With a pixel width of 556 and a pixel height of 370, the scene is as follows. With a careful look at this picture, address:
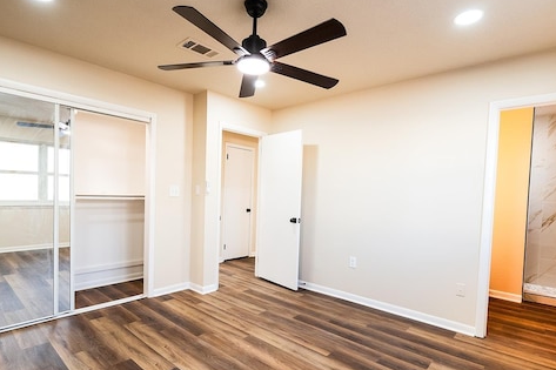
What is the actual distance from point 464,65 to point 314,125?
1.76 m

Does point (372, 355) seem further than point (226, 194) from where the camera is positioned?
No

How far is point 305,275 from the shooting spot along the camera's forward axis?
4.15 m

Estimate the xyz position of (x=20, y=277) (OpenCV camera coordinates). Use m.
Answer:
(-2.57, 0.93, 2.77)

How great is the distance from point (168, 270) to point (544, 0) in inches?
162

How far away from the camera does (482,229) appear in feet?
9.59

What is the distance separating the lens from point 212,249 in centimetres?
381

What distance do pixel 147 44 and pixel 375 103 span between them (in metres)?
2.51

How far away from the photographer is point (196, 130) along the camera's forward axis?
3.94m

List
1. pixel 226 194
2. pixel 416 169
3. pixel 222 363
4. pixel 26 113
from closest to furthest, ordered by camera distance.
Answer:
pixel 222 363 < pixel 26 113 < pixel 416 169 < pixel 226 194

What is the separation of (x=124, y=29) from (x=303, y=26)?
4.67 feet

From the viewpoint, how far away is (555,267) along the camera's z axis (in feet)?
13.4

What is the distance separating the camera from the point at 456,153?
10.2 feet

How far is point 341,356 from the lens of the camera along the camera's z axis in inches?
94.5

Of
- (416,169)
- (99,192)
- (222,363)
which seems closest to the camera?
(222,363)

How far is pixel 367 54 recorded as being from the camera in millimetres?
2820

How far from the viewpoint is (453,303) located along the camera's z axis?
3.04 metres

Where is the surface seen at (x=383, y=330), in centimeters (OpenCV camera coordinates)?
(102, 143, 292)

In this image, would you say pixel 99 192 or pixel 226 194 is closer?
pixel 99 192

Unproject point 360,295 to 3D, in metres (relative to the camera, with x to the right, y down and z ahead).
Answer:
(0.98, 1.35, 3.63)

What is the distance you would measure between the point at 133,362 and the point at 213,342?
65 centimetres

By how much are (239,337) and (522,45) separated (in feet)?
11.2

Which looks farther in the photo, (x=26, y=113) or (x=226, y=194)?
(x=226, y=194)
